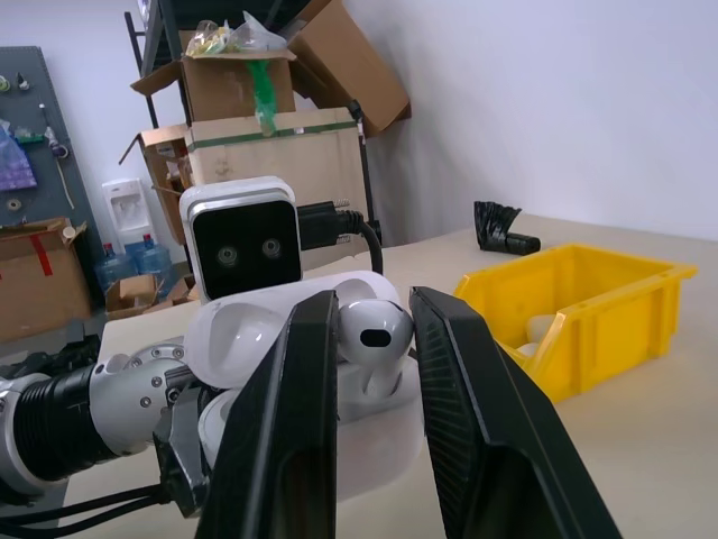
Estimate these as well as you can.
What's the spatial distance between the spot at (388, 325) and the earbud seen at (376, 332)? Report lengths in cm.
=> 0.3 cm
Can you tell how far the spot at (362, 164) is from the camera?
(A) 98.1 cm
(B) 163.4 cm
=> (A) 98.1 cm
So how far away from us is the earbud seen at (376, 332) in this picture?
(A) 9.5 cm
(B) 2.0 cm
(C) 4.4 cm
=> (A) 9.5 cm
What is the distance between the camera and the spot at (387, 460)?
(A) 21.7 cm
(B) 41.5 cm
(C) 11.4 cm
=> (C) 11.4 cm
